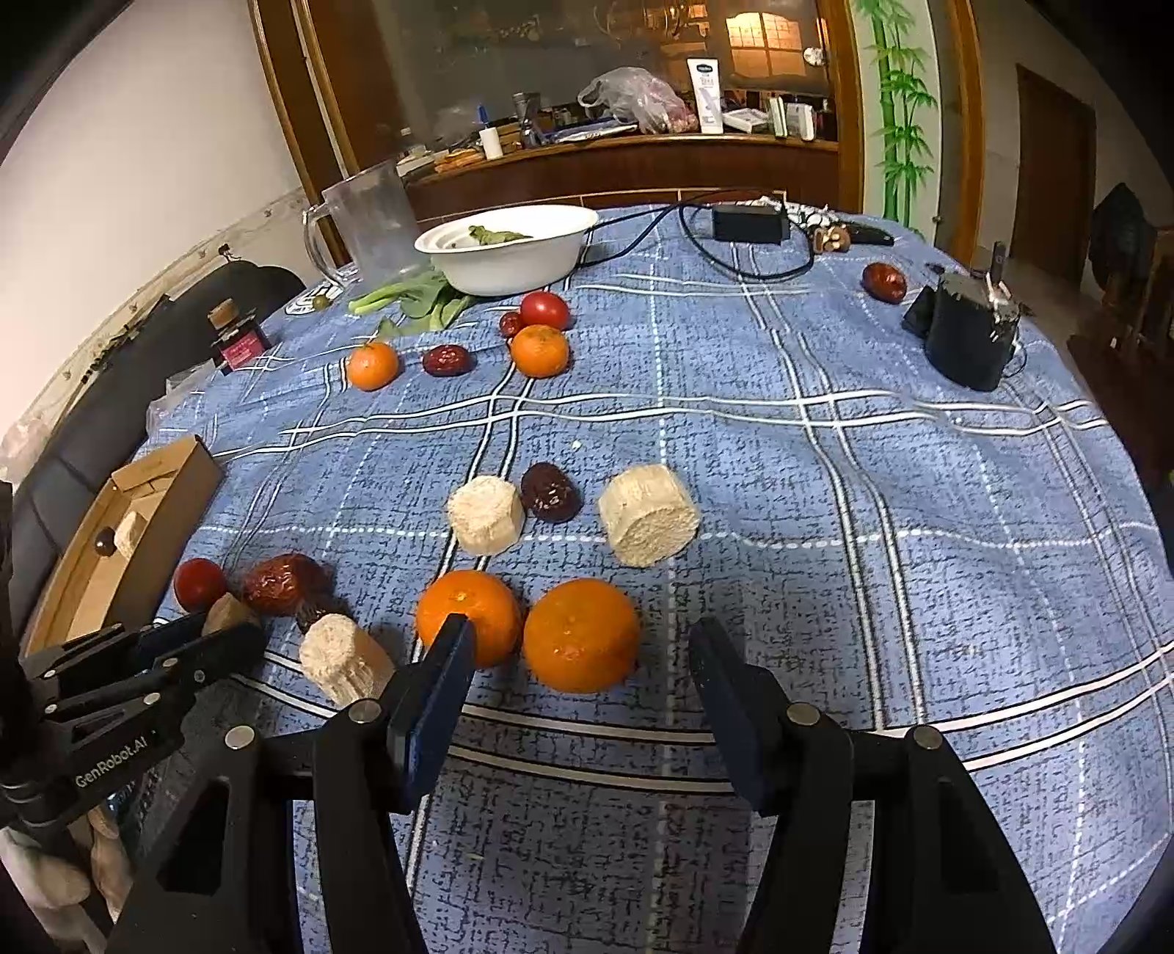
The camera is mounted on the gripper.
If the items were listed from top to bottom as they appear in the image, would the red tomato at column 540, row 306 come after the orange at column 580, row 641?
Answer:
no
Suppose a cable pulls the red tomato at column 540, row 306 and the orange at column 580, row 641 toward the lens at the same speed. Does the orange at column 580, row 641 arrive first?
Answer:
yes
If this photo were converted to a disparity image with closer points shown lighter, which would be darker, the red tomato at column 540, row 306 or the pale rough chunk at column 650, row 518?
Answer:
the red tomato
